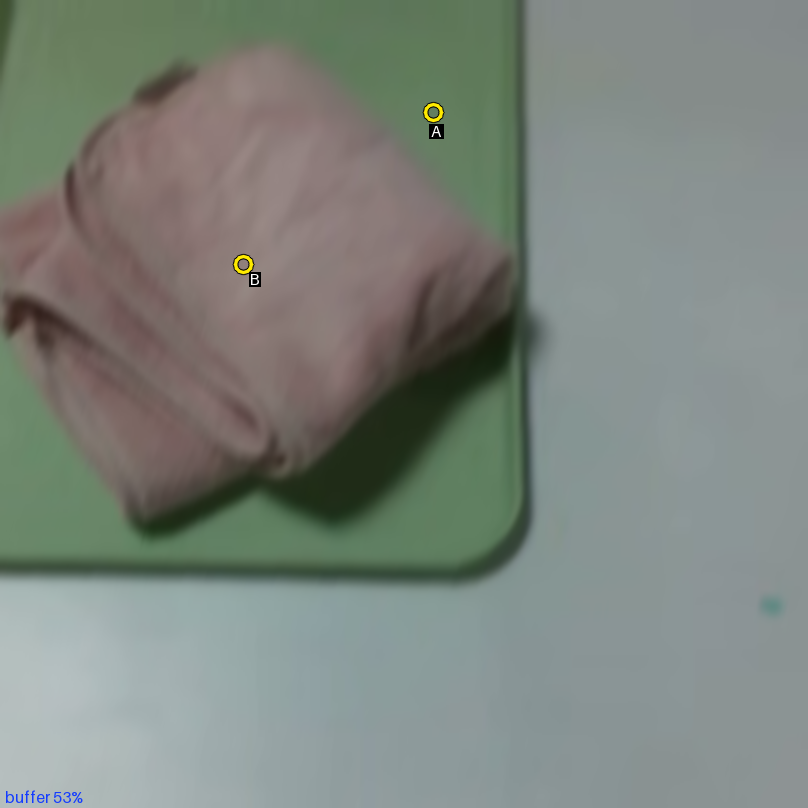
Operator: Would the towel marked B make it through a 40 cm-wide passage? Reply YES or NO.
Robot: YES
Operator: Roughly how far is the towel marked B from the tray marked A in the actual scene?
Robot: about 15.1 cm
